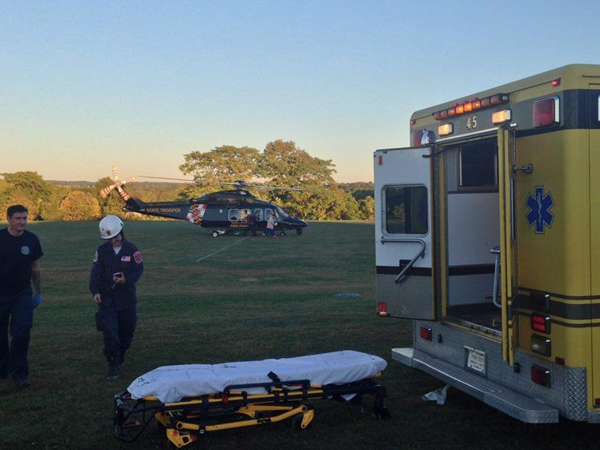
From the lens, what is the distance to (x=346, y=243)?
32.3 meters

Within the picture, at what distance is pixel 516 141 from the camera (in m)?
5.10

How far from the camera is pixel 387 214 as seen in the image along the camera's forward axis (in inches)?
247

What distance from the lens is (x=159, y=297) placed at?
15.0m

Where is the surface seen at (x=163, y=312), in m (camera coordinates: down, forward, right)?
(1.67, 12.48, -2.58)

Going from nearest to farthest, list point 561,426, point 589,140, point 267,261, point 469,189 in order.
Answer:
point 589,140 → point 561,426 → point 469,189 → point 267,261

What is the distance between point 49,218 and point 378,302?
267ft

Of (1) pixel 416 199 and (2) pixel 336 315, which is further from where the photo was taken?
(2) pixel 336 315

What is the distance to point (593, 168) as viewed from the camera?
4.57 meters

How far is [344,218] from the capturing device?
242ft

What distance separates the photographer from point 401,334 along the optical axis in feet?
31.5

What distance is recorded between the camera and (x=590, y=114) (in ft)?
15.0

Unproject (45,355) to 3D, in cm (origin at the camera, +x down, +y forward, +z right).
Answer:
(170, 864, -332)

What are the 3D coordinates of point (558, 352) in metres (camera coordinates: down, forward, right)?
(0.93, 4.66, 1.89)

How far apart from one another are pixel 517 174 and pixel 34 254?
17.1 ft

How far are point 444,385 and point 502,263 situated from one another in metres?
2.34

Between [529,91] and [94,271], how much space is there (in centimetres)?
500

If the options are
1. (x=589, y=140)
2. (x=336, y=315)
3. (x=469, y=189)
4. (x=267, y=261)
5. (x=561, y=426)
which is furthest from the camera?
(x=267, y=261)

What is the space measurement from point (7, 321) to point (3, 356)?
42cm

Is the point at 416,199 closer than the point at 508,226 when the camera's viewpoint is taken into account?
No

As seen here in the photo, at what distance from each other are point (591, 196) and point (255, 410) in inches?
123

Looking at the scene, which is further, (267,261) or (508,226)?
(267,261)

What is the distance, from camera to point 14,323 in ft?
22.8
